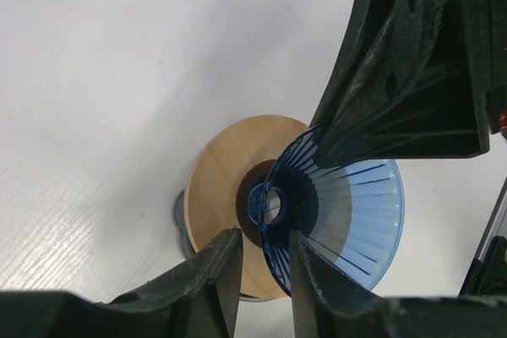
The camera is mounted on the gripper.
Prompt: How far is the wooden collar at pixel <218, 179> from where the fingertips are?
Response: About 6.2 centimeters.

